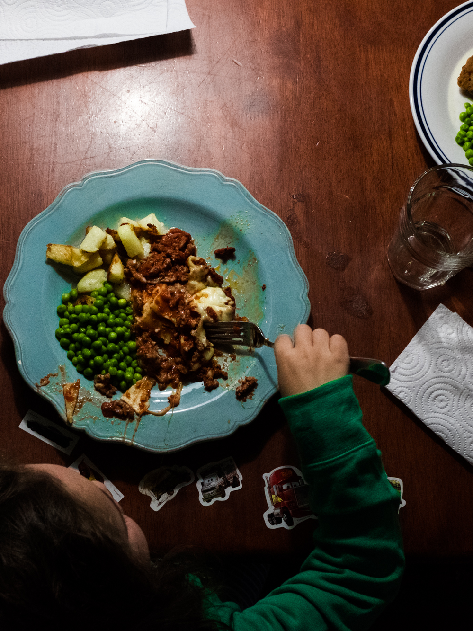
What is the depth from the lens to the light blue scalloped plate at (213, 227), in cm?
70.6
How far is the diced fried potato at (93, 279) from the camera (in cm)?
70.8
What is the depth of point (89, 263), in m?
0.709
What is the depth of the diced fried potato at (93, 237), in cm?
70.2
